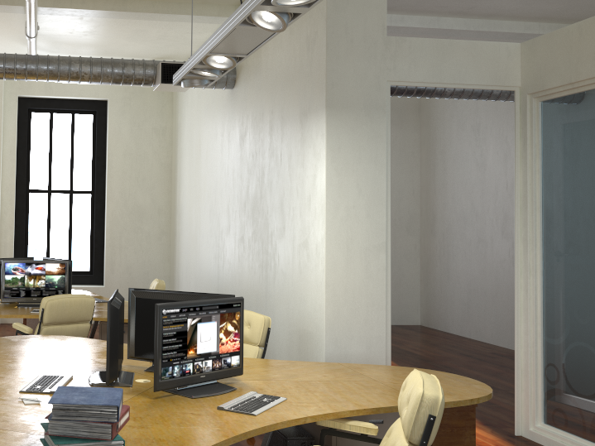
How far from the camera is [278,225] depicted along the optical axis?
7520 millimetres

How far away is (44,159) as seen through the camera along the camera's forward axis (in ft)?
63.4

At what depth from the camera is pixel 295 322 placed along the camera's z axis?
706 cm

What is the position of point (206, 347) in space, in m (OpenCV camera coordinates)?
(-0.56, 0.77, 4.58)

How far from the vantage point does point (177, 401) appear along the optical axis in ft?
13.9

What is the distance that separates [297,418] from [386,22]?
151 inches

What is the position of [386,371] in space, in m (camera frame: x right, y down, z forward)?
(0.60, 1.05, 5.60)

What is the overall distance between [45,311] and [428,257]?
28.5 feet

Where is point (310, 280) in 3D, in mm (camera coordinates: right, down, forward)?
(101, 508, 6707)

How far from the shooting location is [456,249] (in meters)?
13.4

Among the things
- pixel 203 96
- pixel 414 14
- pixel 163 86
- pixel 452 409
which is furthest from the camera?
pixel 203 96

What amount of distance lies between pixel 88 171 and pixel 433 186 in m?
10.2

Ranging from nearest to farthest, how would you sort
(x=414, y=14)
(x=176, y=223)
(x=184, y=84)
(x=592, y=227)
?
(x=184, y=84), (x=592, y=227), (x=414, y=14), (x=176, y=223)

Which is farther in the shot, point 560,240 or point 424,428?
point 560,240

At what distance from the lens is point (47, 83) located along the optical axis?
477 inches

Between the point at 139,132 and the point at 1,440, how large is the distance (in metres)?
9.92

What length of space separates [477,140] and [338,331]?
7.26 meters

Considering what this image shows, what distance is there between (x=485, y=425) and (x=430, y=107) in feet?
26.2

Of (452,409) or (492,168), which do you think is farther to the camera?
(492,168)

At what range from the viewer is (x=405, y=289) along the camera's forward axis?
14434mm

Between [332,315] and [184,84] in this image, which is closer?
[184,84]

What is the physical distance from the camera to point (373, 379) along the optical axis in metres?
5.27

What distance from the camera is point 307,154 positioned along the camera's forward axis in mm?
6807
